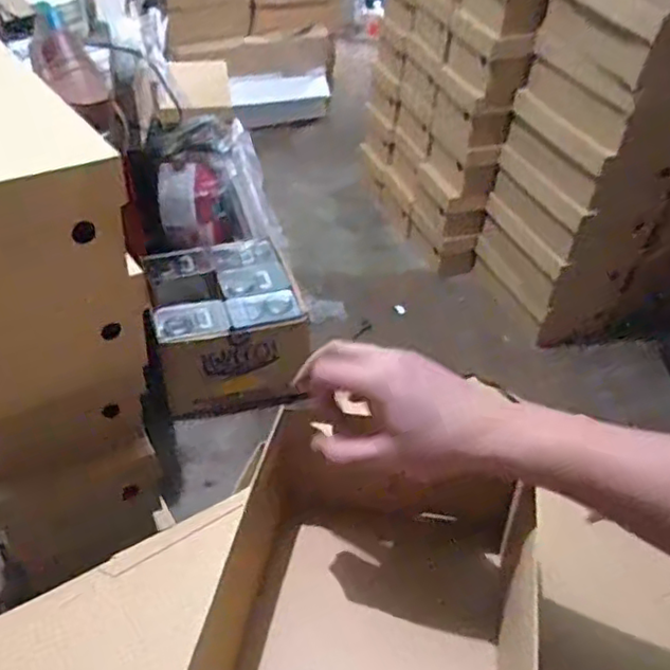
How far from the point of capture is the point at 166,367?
1.40 metres

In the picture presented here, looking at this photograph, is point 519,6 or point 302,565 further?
point 519,6

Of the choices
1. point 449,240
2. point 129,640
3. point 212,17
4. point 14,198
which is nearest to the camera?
point 129,640

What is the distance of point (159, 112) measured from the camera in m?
1.47

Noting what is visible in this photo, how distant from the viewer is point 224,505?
571 millimetres

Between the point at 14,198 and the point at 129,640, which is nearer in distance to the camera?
the point at 129,640

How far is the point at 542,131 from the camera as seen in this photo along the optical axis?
1.60 meters

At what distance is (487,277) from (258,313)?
69.2cm

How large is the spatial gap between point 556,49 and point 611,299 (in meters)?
0.55

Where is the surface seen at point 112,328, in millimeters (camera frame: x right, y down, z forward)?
(-234, -4, 673)

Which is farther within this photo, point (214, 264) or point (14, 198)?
point (214, 264)

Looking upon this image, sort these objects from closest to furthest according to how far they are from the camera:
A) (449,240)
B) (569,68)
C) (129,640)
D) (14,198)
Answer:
(129,640), (14,198), (569,68), (449,240)

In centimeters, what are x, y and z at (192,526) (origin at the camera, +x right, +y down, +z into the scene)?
(-13.3, 17.7, 57.1)

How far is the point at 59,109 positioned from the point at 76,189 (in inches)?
3.89

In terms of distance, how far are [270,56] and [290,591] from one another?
2.30 m

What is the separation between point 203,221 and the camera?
1.56m

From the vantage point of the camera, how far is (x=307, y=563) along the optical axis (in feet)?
1.80

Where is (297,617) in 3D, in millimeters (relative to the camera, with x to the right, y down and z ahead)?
(-31, 234, 508)

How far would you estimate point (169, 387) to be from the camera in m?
1.41

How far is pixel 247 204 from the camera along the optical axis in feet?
5.87

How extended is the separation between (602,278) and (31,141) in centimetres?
140.4

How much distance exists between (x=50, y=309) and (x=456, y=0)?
135.6 cm

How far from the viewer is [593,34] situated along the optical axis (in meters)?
1.44
